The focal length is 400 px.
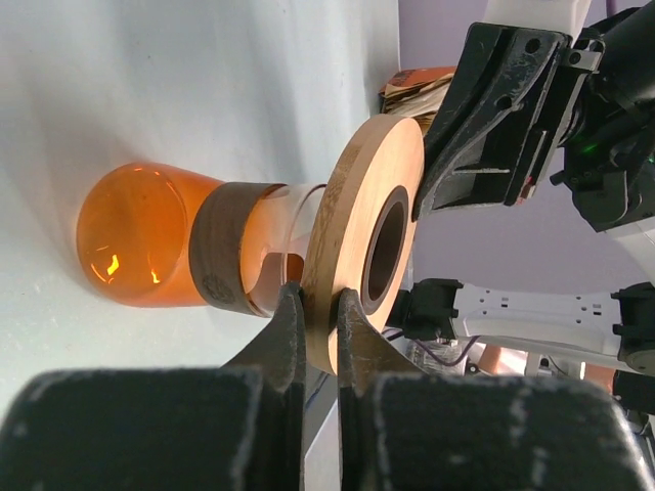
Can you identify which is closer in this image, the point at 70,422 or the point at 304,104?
the point at 70,422

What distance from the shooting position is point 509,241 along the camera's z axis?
83.5cm

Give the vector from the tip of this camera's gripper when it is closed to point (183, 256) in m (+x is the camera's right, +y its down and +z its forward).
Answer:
(-0.069, -0.014, 0.043)

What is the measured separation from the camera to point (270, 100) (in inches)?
14.40

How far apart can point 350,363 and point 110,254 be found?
0.18 metres

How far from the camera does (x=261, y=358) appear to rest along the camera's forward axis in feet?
0.28

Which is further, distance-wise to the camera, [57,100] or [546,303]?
[546,303]

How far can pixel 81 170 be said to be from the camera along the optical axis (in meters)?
0.21

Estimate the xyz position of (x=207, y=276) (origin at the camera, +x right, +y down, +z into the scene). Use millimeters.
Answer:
(-59, 13, 189)

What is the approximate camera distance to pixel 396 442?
0.102 feet

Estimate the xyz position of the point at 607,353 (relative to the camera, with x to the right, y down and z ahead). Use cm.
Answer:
(33.1, 12.6, 47.4)

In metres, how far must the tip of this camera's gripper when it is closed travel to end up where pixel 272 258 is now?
0.04

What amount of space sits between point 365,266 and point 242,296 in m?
0.06

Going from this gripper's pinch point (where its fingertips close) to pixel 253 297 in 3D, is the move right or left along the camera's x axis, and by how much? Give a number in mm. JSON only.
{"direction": "left", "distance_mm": 34}

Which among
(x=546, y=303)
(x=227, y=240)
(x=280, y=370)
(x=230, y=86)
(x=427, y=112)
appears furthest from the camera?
(x=427, y=112)

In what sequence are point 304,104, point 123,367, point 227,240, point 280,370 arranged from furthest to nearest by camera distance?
point 304,104 > point 123,367 > point 227,240 > point 280,370

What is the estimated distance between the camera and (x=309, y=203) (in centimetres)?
18.3

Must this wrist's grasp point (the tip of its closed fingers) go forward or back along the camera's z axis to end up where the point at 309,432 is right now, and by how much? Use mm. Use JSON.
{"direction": "back", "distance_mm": 95}

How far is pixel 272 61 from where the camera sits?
1.184 ft

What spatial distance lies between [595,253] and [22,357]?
0.89 m

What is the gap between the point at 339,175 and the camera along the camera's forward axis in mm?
143

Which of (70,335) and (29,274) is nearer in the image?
(29,274)

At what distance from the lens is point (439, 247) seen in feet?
2.97

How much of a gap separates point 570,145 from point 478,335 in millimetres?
321

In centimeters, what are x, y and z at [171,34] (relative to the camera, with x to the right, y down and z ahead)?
(-10.4, -13.9, 25.7)

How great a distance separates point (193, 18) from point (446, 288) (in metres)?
0.46

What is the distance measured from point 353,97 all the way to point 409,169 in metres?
0.38
